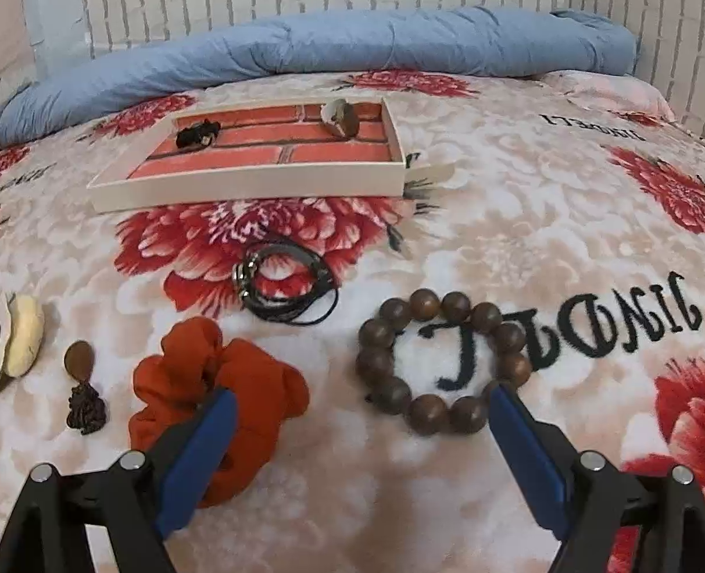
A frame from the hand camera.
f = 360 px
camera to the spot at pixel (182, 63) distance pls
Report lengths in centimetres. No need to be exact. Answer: 67 centimetres.
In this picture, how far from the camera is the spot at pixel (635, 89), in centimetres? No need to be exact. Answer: 64 centimetres.
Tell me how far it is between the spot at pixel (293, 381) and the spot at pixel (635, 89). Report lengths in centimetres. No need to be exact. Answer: 111 centimetres.
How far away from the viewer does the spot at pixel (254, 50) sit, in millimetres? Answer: 684 millimetres.
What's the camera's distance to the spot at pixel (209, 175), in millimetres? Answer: 291 millimetres.
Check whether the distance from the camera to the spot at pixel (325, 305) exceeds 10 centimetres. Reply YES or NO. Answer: YES.
